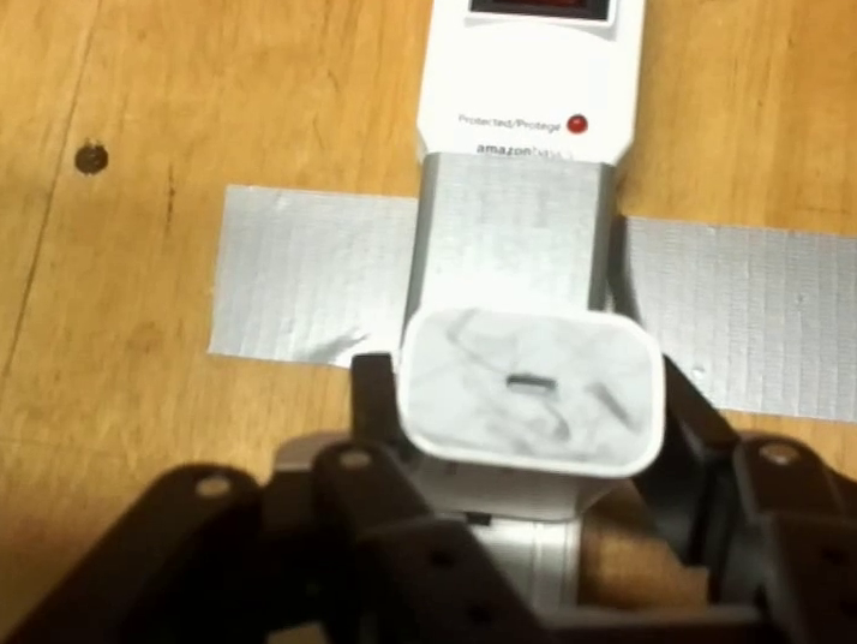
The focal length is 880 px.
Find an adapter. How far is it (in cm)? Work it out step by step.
Pixel: (533, 81)
Edges: (429, 39), (641, 51)
Size in the image = √((641 − 429)² + (51 − 39)²) = 212 px
True size ≈ 4.9 cm
Distance from the camera = focal length × true size / size in the image = 880 × 4.9 / 212 = 20.3 cm
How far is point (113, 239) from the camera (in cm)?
23.7
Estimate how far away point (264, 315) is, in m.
0.228
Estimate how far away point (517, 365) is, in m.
0.141
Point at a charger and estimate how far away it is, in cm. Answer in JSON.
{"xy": [558, 411], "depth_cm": 13.9}
